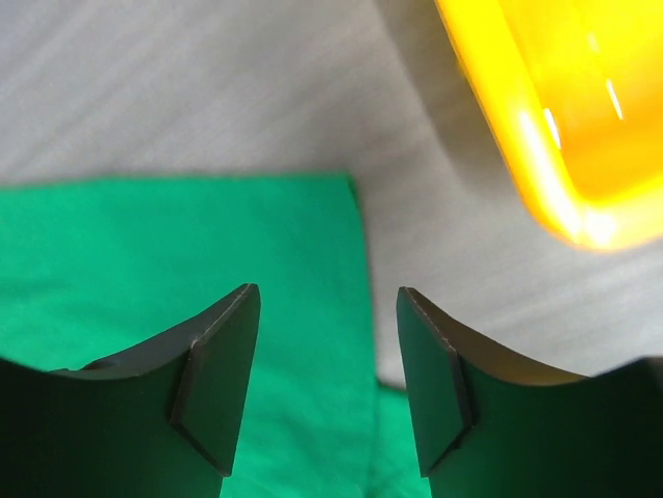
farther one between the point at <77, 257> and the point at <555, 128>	the point at <77, 257>
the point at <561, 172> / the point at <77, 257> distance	0.23 m
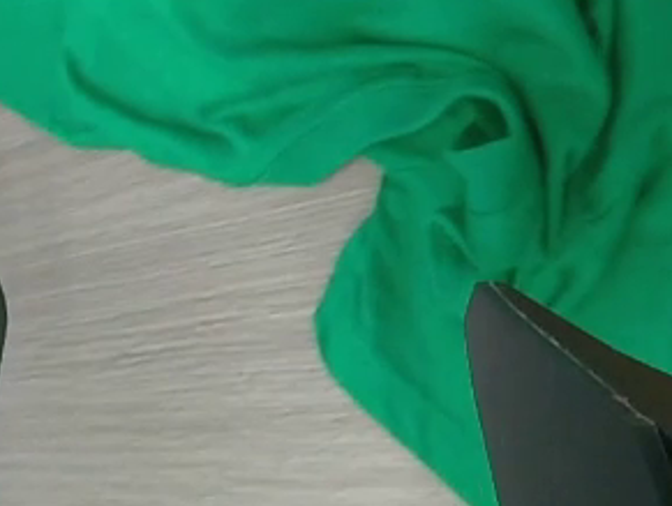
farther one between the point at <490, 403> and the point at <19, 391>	the point at <19, 391>
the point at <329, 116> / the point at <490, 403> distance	0.20 m
